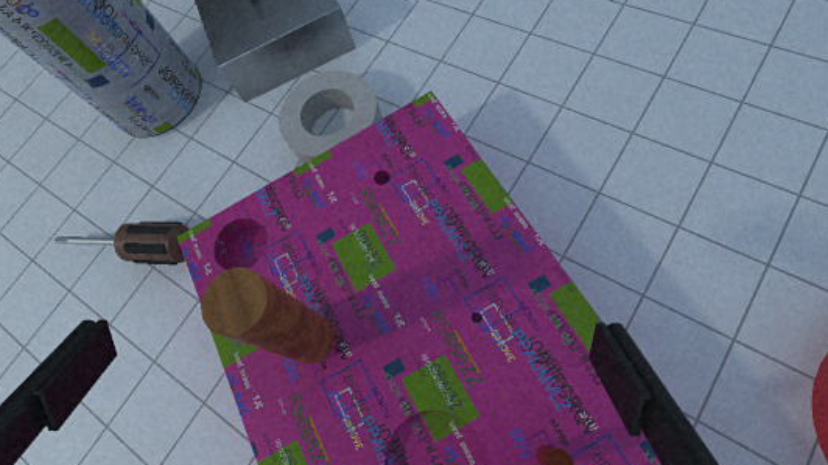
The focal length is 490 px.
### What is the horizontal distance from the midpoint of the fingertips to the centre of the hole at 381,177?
around 9.6 cm

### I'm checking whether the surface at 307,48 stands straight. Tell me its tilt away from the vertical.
around 0 deg

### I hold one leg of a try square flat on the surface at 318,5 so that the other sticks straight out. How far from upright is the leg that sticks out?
around 0 deg

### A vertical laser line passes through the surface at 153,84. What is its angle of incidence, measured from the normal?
around 90 deg

